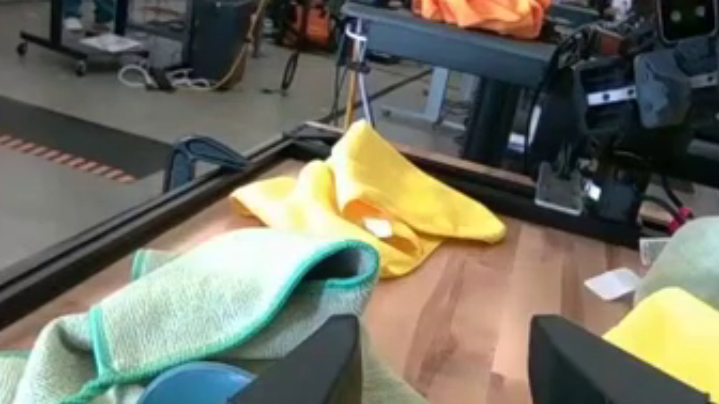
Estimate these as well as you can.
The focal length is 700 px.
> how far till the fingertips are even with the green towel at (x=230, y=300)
20 centimeters
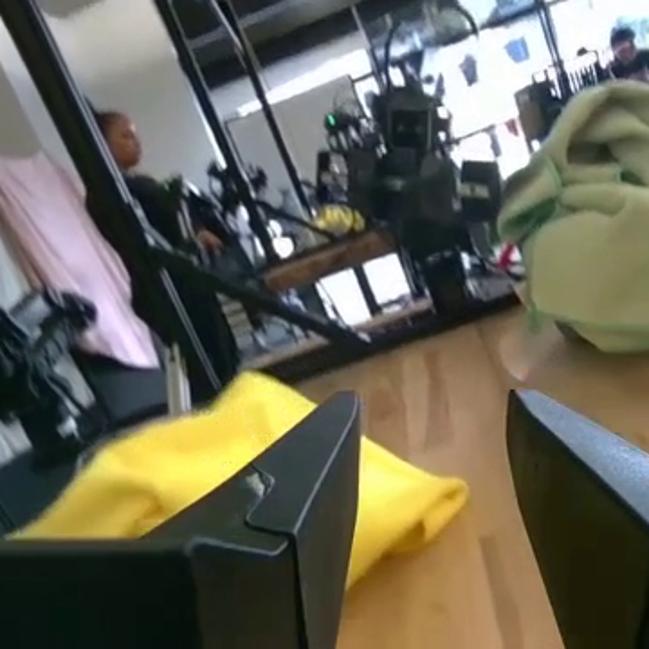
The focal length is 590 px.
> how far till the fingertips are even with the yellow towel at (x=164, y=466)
17 centimeters
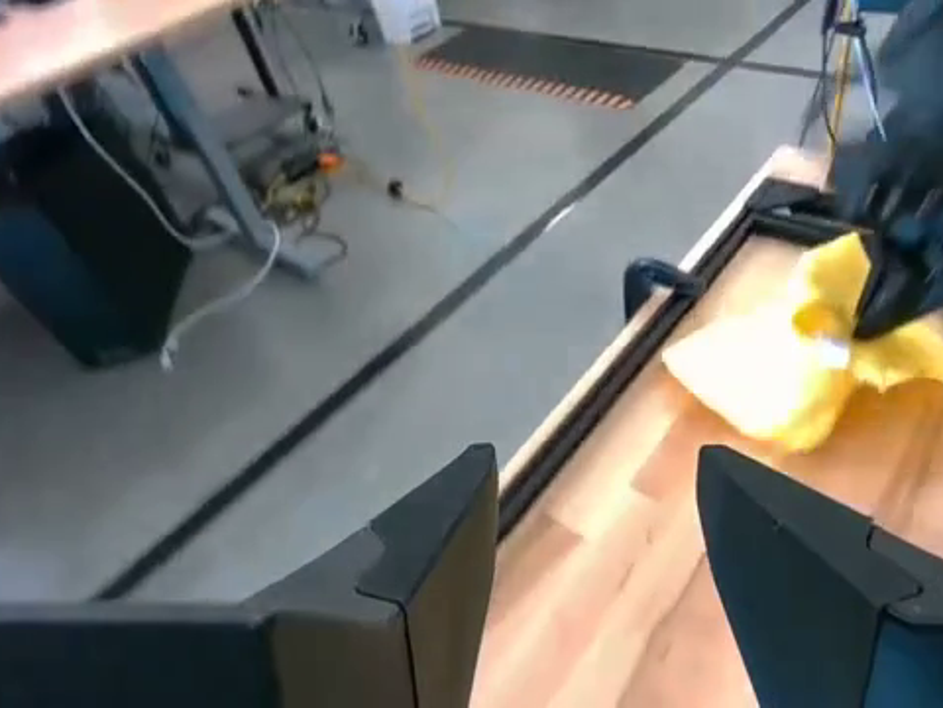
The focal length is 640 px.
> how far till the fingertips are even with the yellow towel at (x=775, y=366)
39 centimeters
